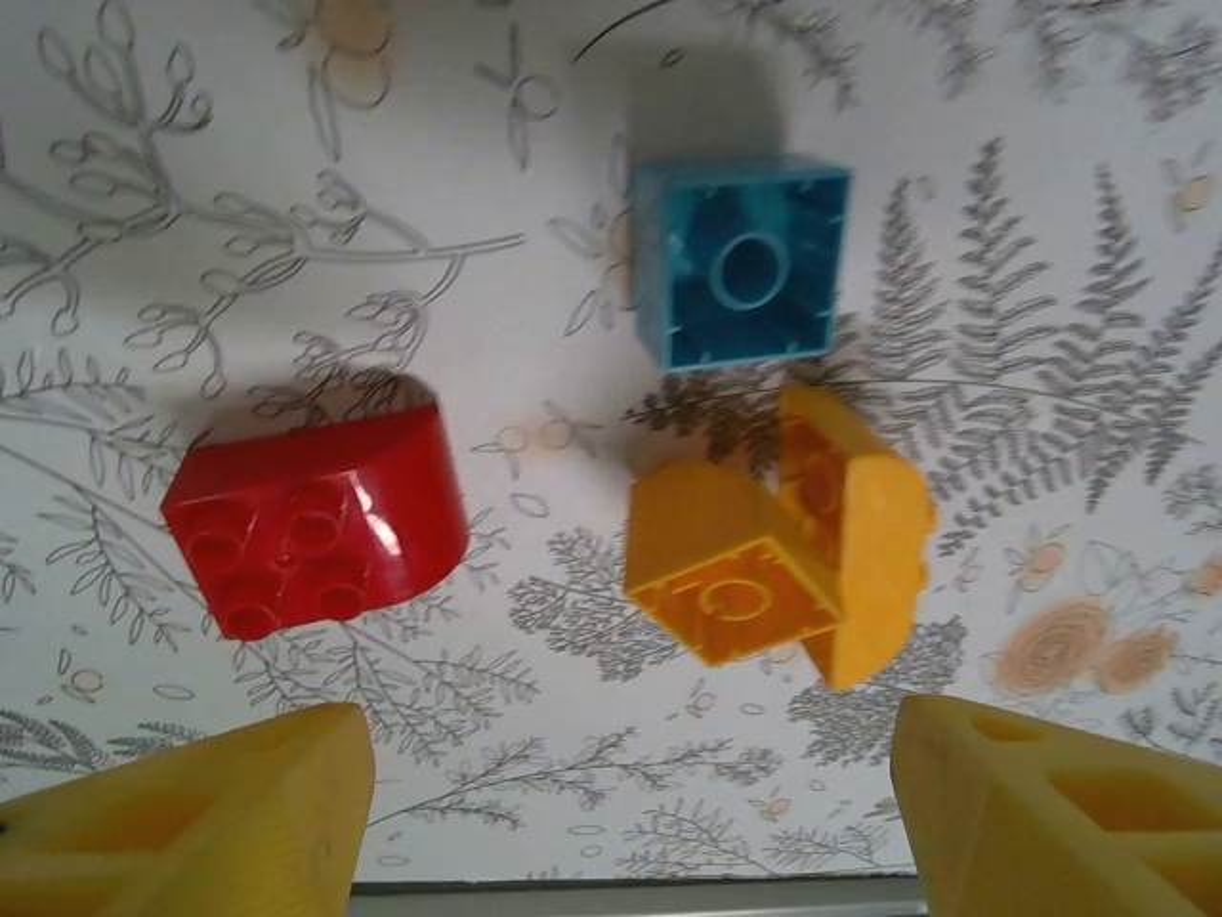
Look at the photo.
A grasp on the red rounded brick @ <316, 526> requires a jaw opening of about 5 centimetres.
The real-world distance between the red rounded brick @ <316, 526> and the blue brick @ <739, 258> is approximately 9 centimetres.
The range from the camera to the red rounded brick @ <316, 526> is 13 centimetres.
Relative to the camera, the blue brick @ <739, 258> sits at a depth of 13 centimetres.
